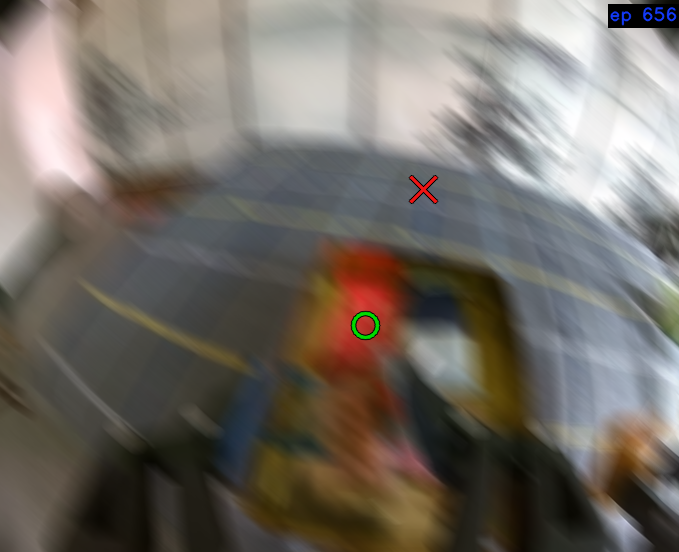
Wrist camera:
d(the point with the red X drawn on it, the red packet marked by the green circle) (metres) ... 0.32
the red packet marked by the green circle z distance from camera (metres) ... 0.23
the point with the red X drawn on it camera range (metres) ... 0.45
